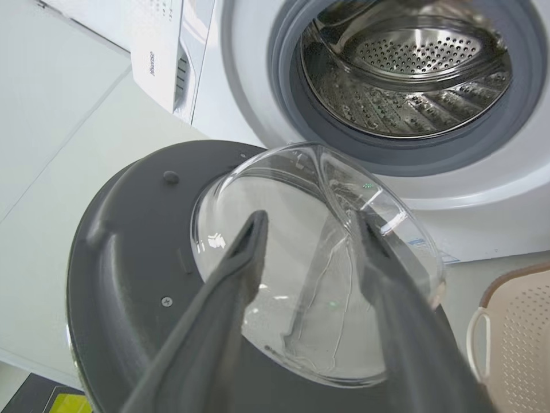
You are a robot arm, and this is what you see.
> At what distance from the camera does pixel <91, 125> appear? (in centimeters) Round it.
Approximately 118 centimeters.
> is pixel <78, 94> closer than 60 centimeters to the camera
No
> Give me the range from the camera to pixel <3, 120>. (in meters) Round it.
Depth: 1.11 meters.
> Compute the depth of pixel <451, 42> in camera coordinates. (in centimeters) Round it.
60 centimeters or so.
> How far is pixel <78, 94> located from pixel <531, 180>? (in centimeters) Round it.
Around 149 centimeters, point to point.
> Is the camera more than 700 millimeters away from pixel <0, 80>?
Yes
